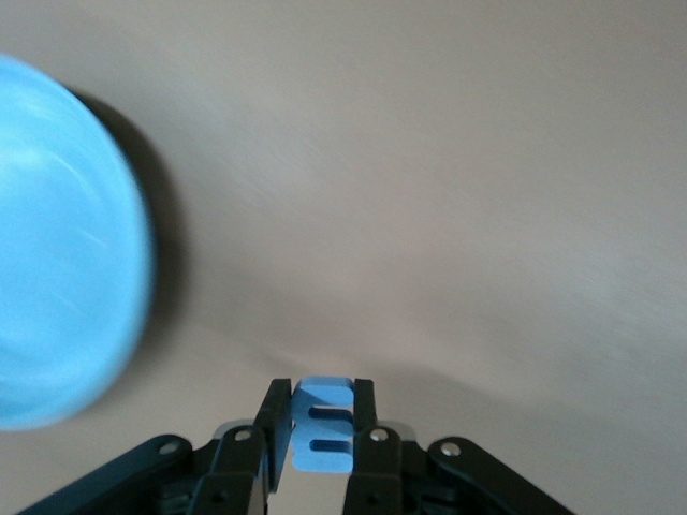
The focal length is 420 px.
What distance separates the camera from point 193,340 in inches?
9.14

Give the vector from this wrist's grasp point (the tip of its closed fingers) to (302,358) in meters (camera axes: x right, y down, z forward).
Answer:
(-0.014, -0.010, 0.060)

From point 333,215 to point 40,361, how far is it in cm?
18.8

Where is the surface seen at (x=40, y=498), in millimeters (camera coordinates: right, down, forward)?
(-191, 147, 257)

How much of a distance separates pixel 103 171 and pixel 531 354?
23.9cm

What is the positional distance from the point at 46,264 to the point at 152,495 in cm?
18.9

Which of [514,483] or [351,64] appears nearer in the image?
[514,483]

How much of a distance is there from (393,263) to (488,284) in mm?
49

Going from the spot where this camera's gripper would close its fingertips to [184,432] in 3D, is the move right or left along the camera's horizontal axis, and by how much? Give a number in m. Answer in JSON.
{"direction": "left", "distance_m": 0.084}

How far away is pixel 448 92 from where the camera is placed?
0.20m

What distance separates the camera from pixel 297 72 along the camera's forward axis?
0.21m

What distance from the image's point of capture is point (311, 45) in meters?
0.21

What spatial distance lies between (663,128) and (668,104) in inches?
0.42

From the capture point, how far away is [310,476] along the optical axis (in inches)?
9.05

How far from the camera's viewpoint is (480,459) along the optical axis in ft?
0.35

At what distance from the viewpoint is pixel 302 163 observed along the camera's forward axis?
0.21 metres

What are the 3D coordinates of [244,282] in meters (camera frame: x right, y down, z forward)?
(-0.056, 0.011, 0.225)

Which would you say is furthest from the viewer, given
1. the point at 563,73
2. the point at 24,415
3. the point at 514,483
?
the point at 24,415

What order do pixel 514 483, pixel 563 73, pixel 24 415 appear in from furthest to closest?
pixel 24 415, pixel 563 73, pixel 514 483

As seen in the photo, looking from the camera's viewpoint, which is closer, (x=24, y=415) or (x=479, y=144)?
(x=479, y=144)

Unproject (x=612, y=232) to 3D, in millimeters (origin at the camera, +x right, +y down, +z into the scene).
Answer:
(127, -14, 197)

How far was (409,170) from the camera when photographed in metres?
0.21

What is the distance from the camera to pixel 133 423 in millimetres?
243

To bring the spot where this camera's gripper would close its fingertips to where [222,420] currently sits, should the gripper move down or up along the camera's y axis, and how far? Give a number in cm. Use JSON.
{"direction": "down", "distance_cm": 2.7}

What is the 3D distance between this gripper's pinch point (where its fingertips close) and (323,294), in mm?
72

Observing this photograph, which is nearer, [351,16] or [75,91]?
[351,16]

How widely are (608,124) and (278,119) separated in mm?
160
